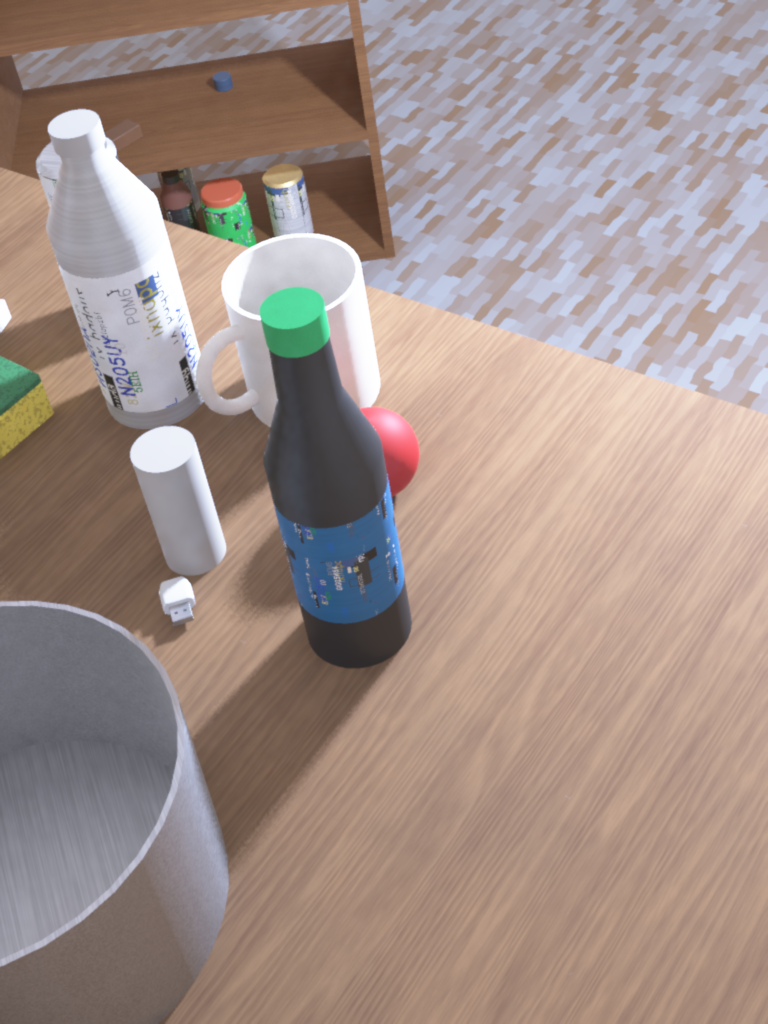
Does the point at (301, 194) appear deeper in the image than the bottle located at (331, 493)?
A: Yes B: No

A

What's the range from the camera to the point at (84, 643)?
A: 145.8cm B: 103.6cm C: 73.7cm

C

Of the two, the point at (292, 942) and the cylinder located at (178, 499), which one is farther back?
A: the point at (292, 942) B: the cylinder located at (178, 499)

B

Check which of the USB stick located at (177, 600) and the point at (613, 1) is farther from the camera.
A: the point at (613, 1) B: the USB stick located at (177, 600)

A

What's the distance between the USB stick located at (177, 600) and the cylinder located at (178, 499)?
A: 6.2cm B: 11.9cm

A

